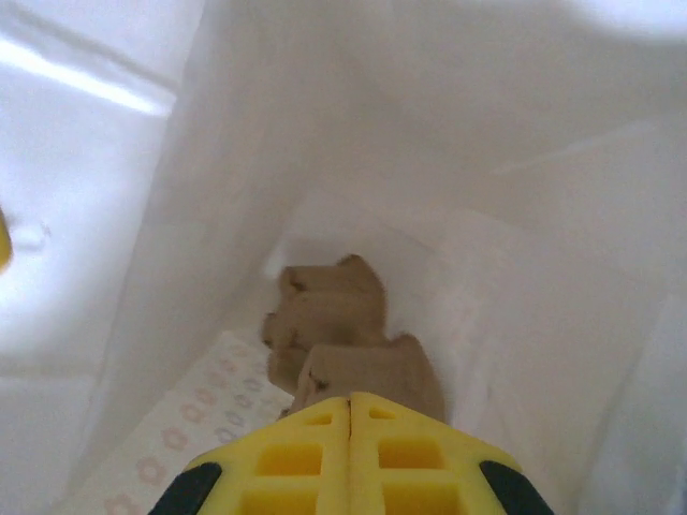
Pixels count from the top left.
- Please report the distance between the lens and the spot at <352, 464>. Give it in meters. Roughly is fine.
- ~0.06 m.
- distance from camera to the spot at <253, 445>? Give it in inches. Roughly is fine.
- ~3 in.
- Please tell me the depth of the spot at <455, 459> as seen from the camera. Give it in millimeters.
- ~64 mm.
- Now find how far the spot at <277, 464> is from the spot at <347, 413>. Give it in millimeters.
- ~16 mm.
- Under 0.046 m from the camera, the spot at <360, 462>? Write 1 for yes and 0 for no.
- 0
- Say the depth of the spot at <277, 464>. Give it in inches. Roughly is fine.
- ~3 in.
